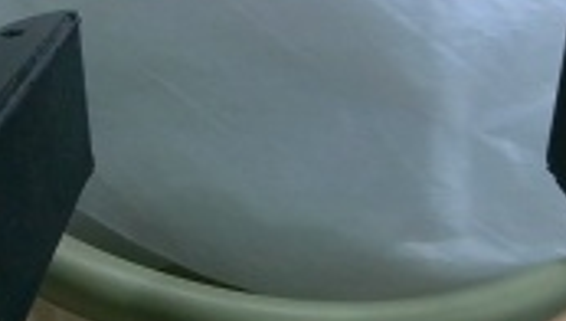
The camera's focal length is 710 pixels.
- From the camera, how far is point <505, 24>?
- Looks like 161 mm.
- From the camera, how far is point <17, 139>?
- Looks like 82 mm.
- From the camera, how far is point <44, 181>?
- Looks like 90 mm.
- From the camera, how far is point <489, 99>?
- Looks like 160 mm.
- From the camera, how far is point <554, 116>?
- Looks like 112 mm.
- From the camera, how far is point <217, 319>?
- Looks like 130 mm.
